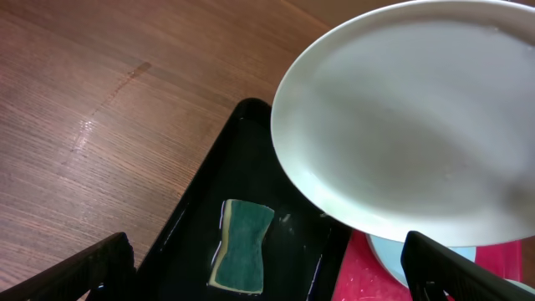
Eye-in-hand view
Query: The black tray near (240, 174) right of jaws? True or false?
Result: false
Query: Compared to the green sponge near (236, 276), is the plate near (404, 120) more to the left or to the right in this photo?
Result: right
Query: Tell me: is the black tray near (240, 174) closer to or farther from the camera than the plate near (404, 120)?
Result: farther
Query: Does moving the plate near (404, 120) to where the green sponge near (236, 276) is mean moving it farther from the camera or closer to the camera?
Result: farther
